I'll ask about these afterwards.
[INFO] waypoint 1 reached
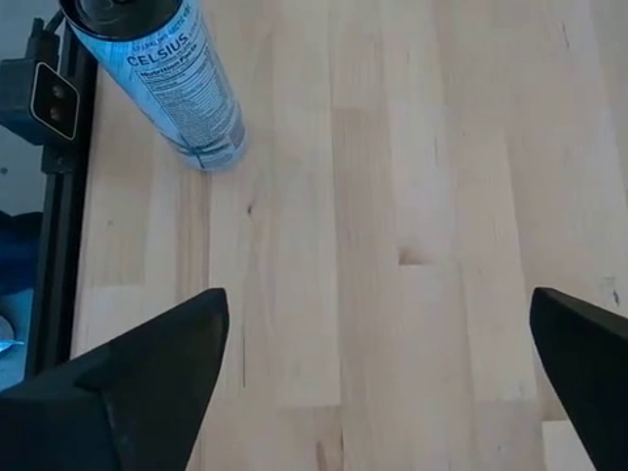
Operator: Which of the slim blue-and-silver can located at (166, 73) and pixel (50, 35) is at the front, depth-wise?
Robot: slim blue-and-silver can located at (166, 73)
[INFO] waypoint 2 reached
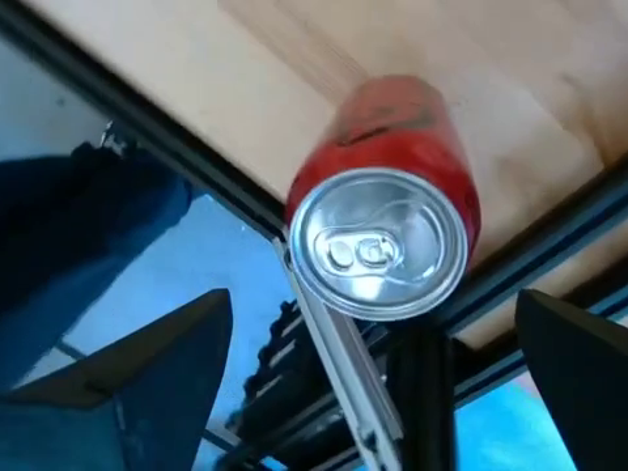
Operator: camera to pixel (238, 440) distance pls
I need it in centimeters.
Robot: 41.7
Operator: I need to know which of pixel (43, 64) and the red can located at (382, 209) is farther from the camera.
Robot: pixel (43, 64)
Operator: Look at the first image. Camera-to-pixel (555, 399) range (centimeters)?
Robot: 29.0
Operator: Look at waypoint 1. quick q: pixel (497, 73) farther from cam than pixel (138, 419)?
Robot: yep
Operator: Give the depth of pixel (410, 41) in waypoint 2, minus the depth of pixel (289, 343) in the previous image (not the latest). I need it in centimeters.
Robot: -9.3
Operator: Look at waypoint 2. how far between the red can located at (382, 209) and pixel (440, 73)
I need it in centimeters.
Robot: 12.3
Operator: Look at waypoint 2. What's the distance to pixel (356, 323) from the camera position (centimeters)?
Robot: 26.8
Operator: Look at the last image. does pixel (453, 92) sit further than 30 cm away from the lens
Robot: nope
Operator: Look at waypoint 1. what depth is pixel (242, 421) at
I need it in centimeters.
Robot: 29.4
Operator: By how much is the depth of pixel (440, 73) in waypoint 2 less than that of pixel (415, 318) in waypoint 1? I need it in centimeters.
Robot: 8.9
